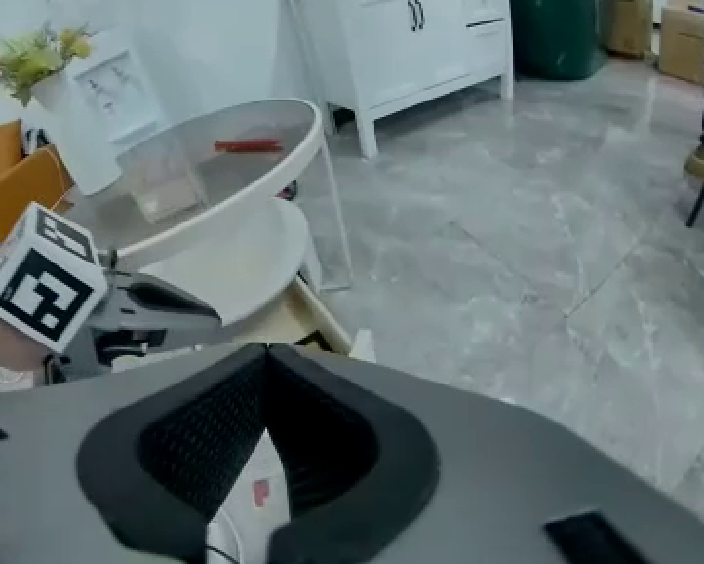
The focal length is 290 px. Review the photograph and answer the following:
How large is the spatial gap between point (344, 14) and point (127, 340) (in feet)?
3.743

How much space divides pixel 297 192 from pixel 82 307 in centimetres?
103.0

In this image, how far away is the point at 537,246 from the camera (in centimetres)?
77.1

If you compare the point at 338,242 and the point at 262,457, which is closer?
the point at 262,457

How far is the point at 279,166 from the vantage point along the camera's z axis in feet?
1.091

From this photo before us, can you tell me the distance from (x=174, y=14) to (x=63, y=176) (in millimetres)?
958

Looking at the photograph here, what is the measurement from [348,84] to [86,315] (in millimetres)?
1214

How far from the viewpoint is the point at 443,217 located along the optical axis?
2.937 ft

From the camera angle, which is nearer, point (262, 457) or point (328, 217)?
point (262, 457)

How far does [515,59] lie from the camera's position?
152.3 cm

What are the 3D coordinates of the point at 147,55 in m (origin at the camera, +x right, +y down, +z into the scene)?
(-0.882, -0.977, 0.829)

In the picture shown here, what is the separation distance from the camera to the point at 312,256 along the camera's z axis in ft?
2.226

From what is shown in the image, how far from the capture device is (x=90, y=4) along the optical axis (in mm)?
466

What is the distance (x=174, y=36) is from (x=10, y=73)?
1035 mm

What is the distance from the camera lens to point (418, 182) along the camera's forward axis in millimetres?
1029

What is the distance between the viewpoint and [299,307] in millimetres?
620

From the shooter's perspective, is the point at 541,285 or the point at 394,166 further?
the point at 394,166

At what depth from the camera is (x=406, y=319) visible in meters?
0.699

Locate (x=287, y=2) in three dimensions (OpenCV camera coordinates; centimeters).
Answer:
(-22.9, -127.7, 95.1)

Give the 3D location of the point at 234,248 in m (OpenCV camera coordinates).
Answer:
(-0.264, -0.068, 0.635)

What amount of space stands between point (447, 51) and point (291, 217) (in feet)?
3.545
